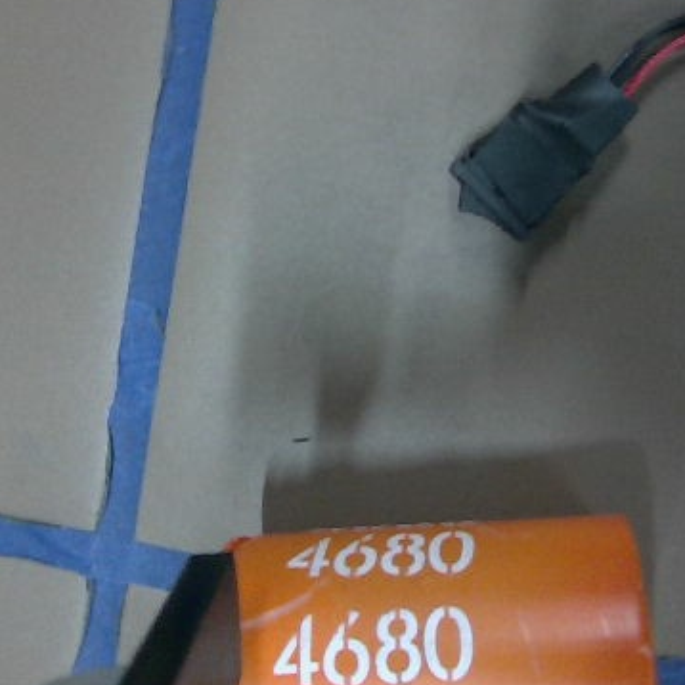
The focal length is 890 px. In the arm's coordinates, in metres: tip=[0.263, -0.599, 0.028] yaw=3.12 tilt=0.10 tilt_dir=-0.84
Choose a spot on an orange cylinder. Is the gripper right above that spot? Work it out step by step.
Orange cylinder: at (456, 609)
Spot straight below the gripper: (500, 568)
Offset right in the image ≈ -0.008 m
Offset up in the image ≈ -0.005 m
Image right, in the arm's axes = (cos(yaw), sin(yaw)) = (cos(3.12), sin(3.12)) = (-1.000, 0.022)
Image up, in the arm's axes = (-sin(yaw), cos(yaw)) = (-0.022, -1.000)
Move = offset right · image right + offset up · image up = -0.008 · (-1.000, 0.022) + (-0.005) · (-0.022, -1.000) = (0.008, 0.005) m
Target = tip + move = (0.263, -0.599) + (0.008, 0.005) = (0.271, -0.594) m
Distance to move = √(0.008² + 0.005²) = 0.009 m
Lined up (within 0.02 m)? 0.009 < 0.02, so yes
